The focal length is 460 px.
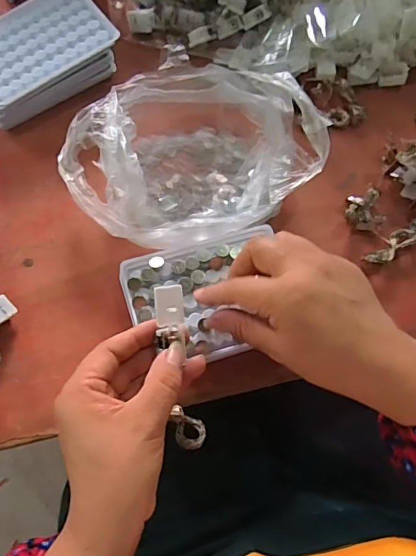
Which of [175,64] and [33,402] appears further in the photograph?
[175,64]

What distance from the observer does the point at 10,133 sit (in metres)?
0.438

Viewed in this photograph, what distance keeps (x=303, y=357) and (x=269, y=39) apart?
0.335 metres

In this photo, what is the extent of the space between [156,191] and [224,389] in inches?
7.22

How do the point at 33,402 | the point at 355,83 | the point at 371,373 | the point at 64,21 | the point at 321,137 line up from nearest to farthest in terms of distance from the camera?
the point at 371,373 → the point at 33,402 → the point at 321,137 → the point at 64,21 → the point at 355,83

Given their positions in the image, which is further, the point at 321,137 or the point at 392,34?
the point at 392,34

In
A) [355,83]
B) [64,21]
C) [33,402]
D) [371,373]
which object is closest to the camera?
[371,373]

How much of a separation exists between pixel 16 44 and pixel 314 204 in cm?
31.4

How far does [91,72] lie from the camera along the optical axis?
0.447 m

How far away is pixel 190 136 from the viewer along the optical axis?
448 mm

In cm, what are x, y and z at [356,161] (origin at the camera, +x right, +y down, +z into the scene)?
(13.9, -10.9, 45.3)

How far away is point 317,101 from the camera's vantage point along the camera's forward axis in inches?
18.22

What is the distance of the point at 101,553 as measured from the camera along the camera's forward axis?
0.248 m

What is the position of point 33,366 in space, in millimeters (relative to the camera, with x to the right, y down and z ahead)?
(-140, 71, 360)

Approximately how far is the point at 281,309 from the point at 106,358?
0.376 ft

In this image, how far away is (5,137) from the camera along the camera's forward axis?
1.437 feet

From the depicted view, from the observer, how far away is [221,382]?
367mm

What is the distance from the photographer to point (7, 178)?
42.3 centimetres

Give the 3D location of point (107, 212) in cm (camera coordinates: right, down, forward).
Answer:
(-8.1, -5.2, 37.0)

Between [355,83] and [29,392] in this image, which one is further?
[355,83]

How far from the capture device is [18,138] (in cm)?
43.8

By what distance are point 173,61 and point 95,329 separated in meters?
0.236

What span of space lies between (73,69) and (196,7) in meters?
0.143
